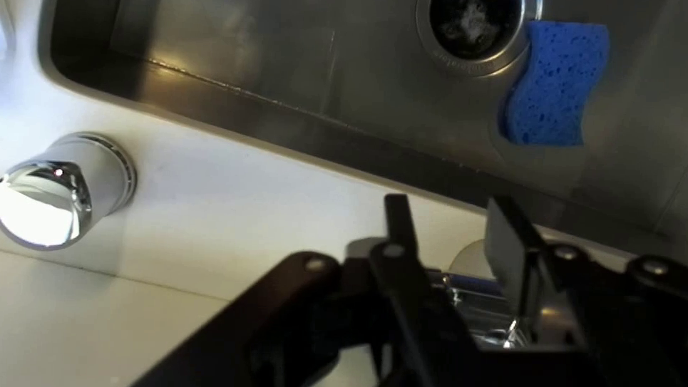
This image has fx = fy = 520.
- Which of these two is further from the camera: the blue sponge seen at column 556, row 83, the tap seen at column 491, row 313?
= blue sponge
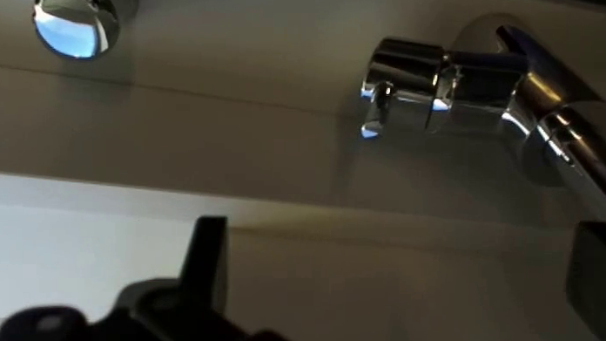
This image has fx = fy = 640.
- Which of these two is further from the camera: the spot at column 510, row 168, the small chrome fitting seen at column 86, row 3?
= spot at column 510, row 168
